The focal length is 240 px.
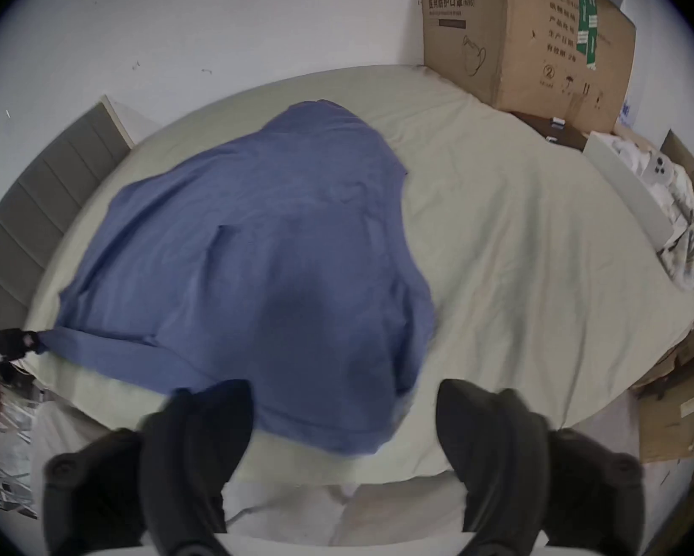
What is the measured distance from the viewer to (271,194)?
0.28 metres

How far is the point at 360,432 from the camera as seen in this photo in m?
0.14

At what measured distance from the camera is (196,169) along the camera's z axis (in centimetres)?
33.7

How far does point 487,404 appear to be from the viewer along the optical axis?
66 mm

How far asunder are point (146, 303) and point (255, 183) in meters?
0.21

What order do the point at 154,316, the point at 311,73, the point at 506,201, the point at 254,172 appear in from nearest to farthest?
the point at 154,316 < the point at 506,201 < the point at 254,172 < the point at 311,73

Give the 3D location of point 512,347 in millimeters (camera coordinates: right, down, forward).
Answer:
(134, 56, 160)

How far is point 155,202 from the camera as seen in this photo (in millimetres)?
308

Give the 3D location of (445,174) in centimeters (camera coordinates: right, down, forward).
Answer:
(12.7, -13.3, 27.5)

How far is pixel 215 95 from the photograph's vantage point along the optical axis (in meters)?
0.77

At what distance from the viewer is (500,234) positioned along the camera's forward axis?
0.22 m

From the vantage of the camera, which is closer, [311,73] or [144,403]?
[144,403]

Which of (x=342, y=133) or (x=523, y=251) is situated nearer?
(x=523, y=251)

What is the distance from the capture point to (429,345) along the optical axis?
172mm

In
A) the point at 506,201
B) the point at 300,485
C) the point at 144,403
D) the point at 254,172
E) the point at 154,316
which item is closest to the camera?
the point at 300,485

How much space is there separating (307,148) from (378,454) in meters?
0.38

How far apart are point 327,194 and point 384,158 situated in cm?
9.8

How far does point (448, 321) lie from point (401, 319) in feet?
0.13

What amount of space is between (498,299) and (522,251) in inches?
2.78

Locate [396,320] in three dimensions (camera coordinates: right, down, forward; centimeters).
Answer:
(3.8, 3.2, 18.0)

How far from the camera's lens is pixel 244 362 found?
0.18m

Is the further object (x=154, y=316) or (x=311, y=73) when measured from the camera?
(x=311, y=73)

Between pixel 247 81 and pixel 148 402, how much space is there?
3.811ft
